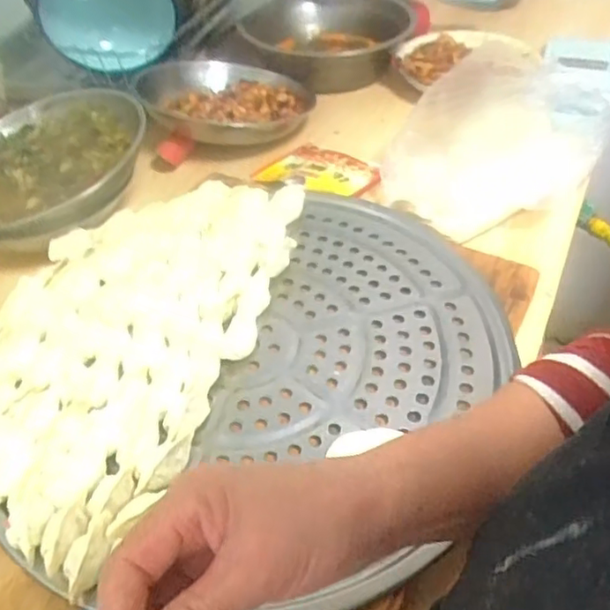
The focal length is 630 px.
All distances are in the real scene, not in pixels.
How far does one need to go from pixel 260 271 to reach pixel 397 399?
0.553 feet

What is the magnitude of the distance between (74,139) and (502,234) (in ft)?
1.540

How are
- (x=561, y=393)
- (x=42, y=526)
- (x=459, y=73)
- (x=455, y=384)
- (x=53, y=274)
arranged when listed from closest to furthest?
(x=561, y=393) → (x=42, y=526) → (x=455, y=384) → (x=53, y=274) → (x=459, y=73)

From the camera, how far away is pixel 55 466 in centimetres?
41.1

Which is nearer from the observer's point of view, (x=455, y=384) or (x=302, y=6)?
(x=455, y=384)

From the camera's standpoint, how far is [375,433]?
448mm

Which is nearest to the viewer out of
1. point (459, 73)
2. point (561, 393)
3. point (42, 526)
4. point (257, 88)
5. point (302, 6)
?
point (561, 393)

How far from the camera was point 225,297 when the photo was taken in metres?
0.538

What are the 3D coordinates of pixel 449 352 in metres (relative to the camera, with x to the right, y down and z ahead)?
(0.115, 0.038, 0.500)

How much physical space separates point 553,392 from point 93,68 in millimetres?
827

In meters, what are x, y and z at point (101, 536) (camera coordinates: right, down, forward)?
(-0.123, 0.140, 0.381)

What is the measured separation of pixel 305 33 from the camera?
3.339 ft

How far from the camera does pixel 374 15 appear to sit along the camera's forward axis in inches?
40.51

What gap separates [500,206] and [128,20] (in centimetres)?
59.3

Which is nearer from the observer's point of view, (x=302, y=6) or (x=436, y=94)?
(x=436, y=94)

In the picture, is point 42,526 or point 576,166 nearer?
point 42,526

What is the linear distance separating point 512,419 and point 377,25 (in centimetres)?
91.5

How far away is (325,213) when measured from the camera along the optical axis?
64.0 cm

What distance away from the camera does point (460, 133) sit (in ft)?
2.077

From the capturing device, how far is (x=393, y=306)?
53.6cm

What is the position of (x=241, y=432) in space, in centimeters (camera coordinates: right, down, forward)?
(-4.6, 9.2, 45.5)

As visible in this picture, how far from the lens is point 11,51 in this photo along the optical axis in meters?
0.913

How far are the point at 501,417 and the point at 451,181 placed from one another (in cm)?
40.4
